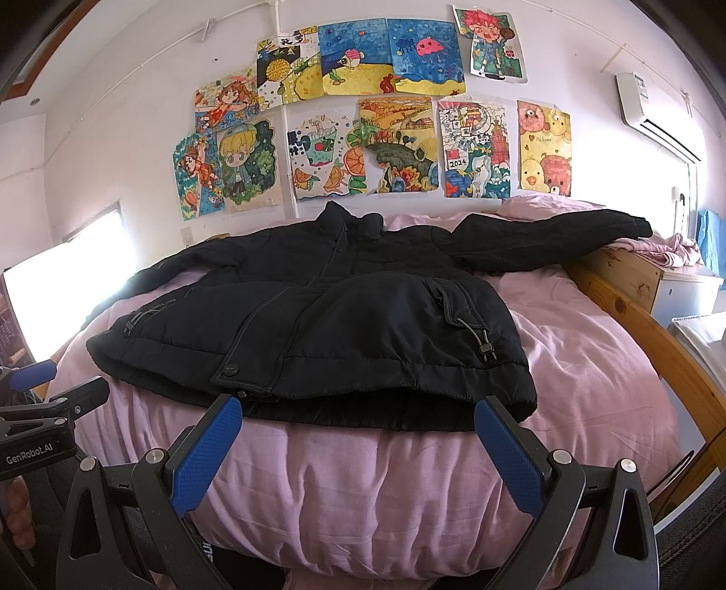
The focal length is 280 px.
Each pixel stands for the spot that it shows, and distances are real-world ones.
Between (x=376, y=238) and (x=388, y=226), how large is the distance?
0.501 feet

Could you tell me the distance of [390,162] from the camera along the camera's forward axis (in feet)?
2.805

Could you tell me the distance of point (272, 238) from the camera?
0.686 m

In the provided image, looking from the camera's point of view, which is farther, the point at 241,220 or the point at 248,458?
the point at 241,220

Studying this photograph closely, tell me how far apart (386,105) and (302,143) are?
1.060 feet

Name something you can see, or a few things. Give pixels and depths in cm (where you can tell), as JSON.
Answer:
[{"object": "black padded jacket", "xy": [327, 327]}, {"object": "pink cover", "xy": [363, 477], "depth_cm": 18.1}, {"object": "white cabinet", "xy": [690, 291]}]

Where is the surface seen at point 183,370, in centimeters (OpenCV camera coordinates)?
(-16.9, 5.3, 22.4)

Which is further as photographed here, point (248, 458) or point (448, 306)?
point (448, 306)

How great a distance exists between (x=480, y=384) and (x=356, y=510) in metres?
0.132

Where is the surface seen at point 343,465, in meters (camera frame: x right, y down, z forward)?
(-0.012, 0.114, 0.189)

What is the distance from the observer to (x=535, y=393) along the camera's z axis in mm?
177

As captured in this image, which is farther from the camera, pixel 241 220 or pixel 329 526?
pixel 241 220

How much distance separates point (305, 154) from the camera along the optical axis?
2.804 ft

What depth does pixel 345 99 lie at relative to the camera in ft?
2.433

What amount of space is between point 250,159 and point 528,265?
97.4 centimetres

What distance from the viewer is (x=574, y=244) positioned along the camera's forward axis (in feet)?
1.362

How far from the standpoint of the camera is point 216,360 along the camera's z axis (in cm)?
23.2

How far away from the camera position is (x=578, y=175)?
746 millimetres
